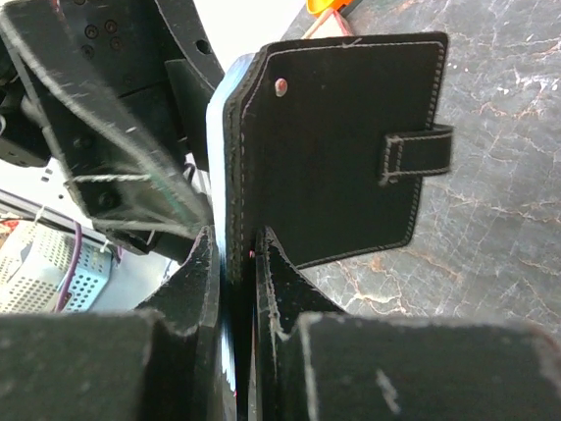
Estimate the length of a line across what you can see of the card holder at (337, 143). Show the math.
Actual span ≈ 7.8 cm
Edges: (332, 38), (343, 257)
Span in pixels = √((343 - 332)² + (257 - 38)²) = 219 px
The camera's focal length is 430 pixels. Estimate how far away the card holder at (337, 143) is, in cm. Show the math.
Distance = focal length × actual span / span in pixels = 430 × 7.8 / 219 = 15.3 cm
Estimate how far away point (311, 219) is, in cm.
14.8
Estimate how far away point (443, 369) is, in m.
0.031
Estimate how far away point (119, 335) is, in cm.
3.3
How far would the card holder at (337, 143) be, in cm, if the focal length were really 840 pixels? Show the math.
Distance = focal length × actual span / span in pixels = 840 × 7.8 / 219 = 29.9 cm
